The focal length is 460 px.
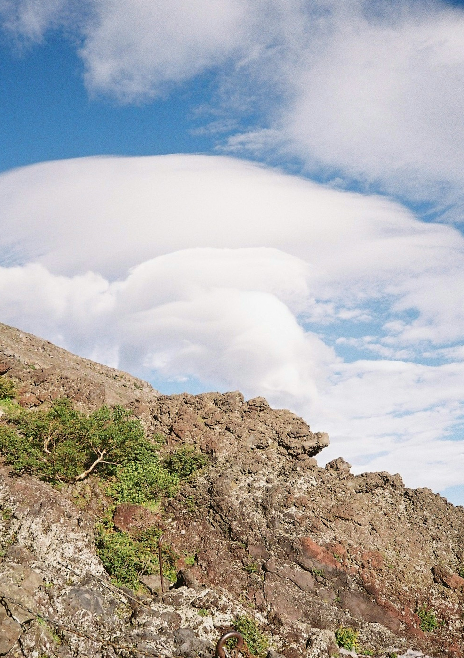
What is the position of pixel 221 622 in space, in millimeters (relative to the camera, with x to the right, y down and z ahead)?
(-371, 9938, 15656)

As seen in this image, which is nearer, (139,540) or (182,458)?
(139,540)

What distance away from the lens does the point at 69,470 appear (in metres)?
20.2

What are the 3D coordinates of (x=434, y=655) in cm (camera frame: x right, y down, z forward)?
(719, 1163, 1653)

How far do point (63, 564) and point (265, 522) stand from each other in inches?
331

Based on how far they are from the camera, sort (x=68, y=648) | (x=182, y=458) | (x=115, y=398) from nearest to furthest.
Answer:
(x=68, y=648) < (x=182, y=458) < (x=115, y=398)

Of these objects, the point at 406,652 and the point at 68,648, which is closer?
the point at 68,648

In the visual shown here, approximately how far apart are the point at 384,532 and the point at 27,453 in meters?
15.9

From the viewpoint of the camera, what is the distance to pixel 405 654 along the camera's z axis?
53.8ft

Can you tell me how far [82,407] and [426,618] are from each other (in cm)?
1854

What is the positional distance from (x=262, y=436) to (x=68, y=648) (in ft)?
44.0

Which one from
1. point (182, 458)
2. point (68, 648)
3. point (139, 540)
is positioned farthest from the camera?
point (182, 458)

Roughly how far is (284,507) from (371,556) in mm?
4004

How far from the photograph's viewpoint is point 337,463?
23571 millimetres

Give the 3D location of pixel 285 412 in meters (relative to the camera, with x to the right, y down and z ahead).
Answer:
(2.99, 4.79, 26.14)

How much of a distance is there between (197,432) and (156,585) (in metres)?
8.30

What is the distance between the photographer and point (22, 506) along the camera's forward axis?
681 inches

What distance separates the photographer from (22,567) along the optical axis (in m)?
14.7

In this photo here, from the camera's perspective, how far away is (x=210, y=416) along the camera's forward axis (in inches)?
1028

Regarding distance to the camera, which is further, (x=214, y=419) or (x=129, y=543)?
(x=214, y=419)

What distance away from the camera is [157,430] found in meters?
25.3

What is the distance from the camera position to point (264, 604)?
1754 centimetres

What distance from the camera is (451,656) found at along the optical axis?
54.5ft
